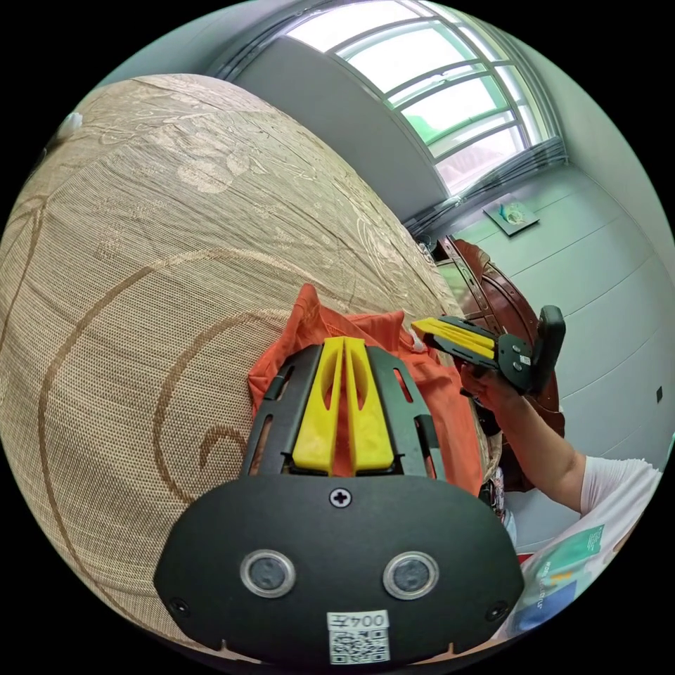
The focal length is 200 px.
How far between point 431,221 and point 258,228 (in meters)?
2.737

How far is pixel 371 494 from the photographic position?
4.8 cm

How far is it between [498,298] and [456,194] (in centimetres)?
153.1

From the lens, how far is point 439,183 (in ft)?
5.802

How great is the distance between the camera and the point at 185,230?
14.9 centimetres

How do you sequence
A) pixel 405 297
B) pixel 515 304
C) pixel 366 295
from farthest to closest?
pixel 515 304 → pixel 405 297 → pixel 366 295

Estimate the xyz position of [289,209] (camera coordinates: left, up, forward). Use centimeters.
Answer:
(9.3, 24.1, 30.4)

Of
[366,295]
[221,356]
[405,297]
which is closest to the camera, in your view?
[221,356]

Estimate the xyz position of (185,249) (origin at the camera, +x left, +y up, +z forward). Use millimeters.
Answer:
(152, 92, 146)

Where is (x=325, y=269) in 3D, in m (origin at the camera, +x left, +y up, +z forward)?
(0.026, 0.121, 0.311)

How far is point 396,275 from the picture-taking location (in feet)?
1.972

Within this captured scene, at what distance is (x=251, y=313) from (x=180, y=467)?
0.146m

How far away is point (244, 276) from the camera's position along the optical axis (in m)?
0.192

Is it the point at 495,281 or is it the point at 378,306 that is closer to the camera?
the point at 378,306

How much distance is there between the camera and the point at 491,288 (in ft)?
5.172

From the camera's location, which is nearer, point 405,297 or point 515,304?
point 405,297

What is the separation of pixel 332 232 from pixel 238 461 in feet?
1.407

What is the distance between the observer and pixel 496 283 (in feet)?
5.127

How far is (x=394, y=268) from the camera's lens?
0.629 metres

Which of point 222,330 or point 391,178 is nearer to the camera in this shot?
point 222,330

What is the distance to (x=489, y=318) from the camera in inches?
56.16

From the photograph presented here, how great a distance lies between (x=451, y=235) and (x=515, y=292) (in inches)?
47.76

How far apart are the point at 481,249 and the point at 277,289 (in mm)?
2572
